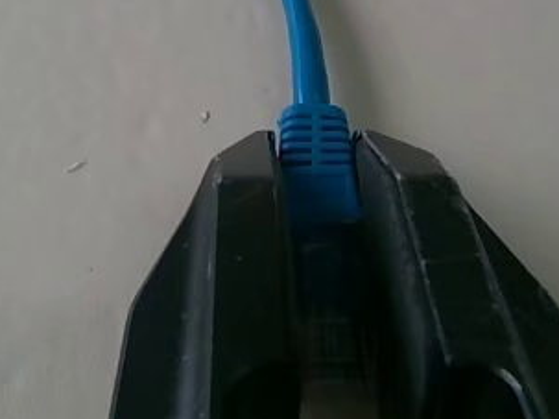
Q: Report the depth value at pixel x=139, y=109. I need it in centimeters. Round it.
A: roughly 12 cm
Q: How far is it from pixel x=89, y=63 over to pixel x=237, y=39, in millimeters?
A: roughly 25 mm
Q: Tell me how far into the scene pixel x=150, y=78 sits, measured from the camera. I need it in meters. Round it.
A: roughly 0.12 m
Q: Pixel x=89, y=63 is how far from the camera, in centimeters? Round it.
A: roughly 12 cm
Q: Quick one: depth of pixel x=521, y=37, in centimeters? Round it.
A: roughly 13 cm
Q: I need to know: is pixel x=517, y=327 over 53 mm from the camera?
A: yep
